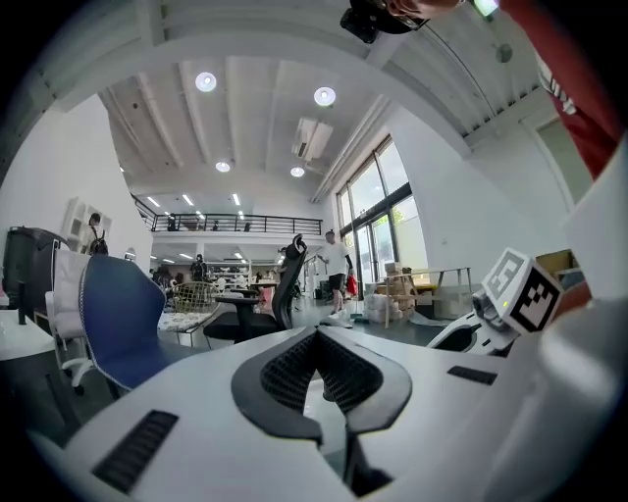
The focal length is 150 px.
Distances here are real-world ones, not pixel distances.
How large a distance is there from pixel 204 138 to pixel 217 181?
187.9 centimetres

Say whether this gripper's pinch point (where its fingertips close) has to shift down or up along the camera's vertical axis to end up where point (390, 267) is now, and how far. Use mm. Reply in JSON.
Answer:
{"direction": "down", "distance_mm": 213}

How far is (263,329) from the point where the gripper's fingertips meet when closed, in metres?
0.89

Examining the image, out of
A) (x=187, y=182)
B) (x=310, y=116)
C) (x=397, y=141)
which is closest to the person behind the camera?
(x=397, y=141)

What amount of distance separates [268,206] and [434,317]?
255.25 inches

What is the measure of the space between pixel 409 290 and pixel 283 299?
7.056 feet

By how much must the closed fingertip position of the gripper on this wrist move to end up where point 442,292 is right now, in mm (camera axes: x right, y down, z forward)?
(2051, 575, 1780)

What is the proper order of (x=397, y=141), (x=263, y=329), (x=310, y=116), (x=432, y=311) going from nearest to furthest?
(x=263, y=329) → (x=432, y=311) → (x=397, y=141) → (x=310, y=116)

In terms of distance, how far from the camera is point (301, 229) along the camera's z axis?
21.138ft

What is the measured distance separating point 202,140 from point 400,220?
7170 mm

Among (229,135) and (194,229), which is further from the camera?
(194,229)

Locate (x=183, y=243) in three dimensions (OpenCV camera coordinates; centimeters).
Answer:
(-511.0, -38.5, 474.9)

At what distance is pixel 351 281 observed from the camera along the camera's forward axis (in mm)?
4603

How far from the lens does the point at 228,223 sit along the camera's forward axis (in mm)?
5582

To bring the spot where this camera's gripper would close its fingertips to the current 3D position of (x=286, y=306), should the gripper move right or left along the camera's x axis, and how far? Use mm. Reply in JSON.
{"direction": "left", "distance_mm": 188}

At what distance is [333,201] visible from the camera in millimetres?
5971

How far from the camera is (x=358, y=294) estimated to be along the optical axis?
186.86 inches

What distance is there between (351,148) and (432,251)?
3766 millimetres

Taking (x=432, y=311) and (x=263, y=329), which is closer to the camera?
(x=263, y=329)

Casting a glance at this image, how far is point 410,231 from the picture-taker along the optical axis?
9.832ft

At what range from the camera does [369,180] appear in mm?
4238

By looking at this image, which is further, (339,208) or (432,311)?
(339,208)

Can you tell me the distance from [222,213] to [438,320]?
802.7cm

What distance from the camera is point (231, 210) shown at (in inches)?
242.15

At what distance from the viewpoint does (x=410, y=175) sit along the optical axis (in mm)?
2498

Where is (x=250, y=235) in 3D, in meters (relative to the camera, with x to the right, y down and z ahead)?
(-2.450, -0.695, 5.577)

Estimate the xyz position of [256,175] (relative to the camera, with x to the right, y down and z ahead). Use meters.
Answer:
(-2.505, -3.500, 5.933)
